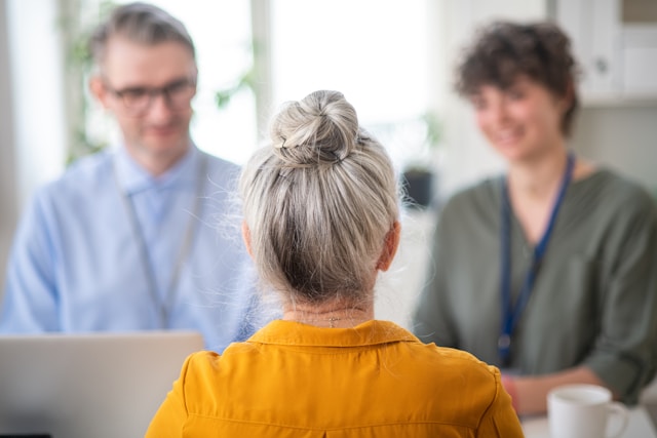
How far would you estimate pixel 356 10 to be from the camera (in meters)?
3.71

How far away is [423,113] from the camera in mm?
3666

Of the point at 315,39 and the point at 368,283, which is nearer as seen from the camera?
the point at 368,283

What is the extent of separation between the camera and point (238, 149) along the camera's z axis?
11.3 ft

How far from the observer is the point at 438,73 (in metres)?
3.68

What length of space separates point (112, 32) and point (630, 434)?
1.48 m

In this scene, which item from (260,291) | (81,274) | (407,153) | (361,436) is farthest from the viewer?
(407,153)

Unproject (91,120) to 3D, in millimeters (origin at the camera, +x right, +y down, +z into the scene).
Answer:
(-1063, -443, 3307)

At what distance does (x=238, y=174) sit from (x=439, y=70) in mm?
2724

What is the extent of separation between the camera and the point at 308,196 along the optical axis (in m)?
0.98

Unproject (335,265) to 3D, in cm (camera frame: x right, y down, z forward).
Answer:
(1, 6, 99)

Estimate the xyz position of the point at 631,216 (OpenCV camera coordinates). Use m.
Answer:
(0.80, -0.01, 1.95)

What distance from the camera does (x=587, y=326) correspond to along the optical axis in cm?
194

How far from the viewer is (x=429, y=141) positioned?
363 centimetres

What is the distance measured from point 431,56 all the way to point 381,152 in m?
2.77

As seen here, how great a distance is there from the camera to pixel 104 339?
3.86 ft

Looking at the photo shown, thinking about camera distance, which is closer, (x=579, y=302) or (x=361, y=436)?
(x=361, y=436)

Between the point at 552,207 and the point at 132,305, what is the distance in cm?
115

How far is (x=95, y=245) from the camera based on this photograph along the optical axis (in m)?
1.85

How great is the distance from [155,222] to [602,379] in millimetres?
1158

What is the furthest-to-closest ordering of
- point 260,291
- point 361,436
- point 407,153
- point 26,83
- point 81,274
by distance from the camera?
point 407,153
point 26,83
point 81,274
point 260,291
point 361,436

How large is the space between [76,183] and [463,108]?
7.22 feet
